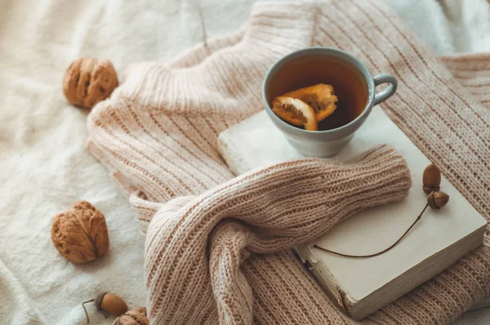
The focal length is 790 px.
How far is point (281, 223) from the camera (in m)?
0.53
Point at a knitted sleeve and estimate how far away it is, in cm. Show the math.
Pixel: (256, 226)
Opposite edges: (148, 285), (398, 155)
Size in the image = √((398 - 148)² + (285 - 155)²) = 282 px
Actual size ≈ 18.9 cm
Distance from the camera = focal length · actual size / size in the image = 790 · 18.9 / 282 = 52.9 cm
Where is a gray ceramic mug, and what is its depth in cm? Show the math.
Pixel: (314, 72)
Opposite edges: (264, 98), (394, 90)
Size in the image = √((394 - 264)² + (98 - 90)²) = 130 px
Actual size ≈ 9.2 cm
Distance from the camera = focal length · actual size / size in the image = 790 · 9.2 / 130 = 55.9 cm
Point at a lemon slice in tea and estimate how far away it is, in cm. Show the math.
Pixel: (317, 99)
Opposite edges: (287, 92), (336, 106)
Size in the image = √((336 - 287)² + (106 - 92)²) = 51 px
Actual size ≈ 3.6 cm
Distance from the camera = focal length · actual size / size in the image = 790 · 3.6 / 51 = 55.8 cm
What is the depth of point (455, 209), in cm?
54.8
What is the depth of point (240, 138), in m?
0.59
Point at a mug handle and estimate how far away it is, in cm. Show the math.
Pixel: (386, 91)
Opposite edges: (376, 104), (389, 74)
Size in the image = √((389 - 376)² + (104 - 74)²) = 33 px
Actual size ≈ 2.3 cm
Distance from the camera = focal length · actual size / size in the image = 790 · 2.3 / 33 = 55.1 cm
